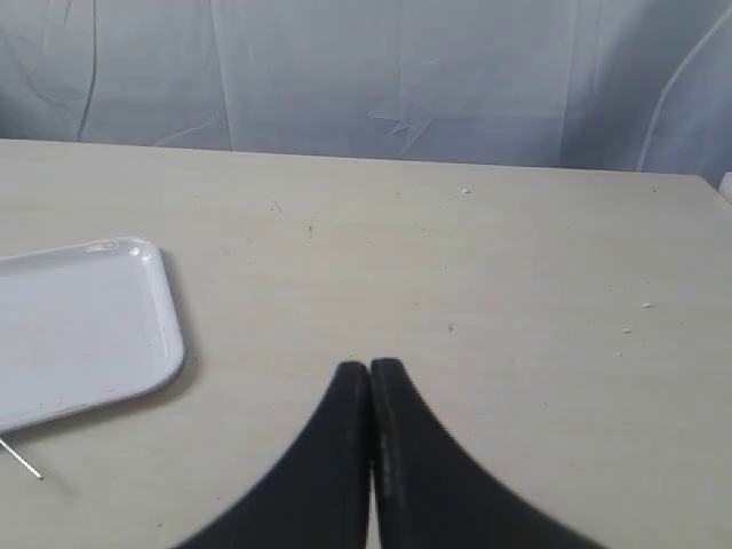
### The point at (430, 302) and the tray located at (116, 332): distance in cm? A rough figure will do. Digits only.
23

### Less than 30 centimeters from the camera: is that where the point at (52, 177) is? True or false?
false

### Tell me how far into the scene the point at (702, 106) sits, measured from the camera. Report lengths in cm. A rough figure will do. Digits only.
76

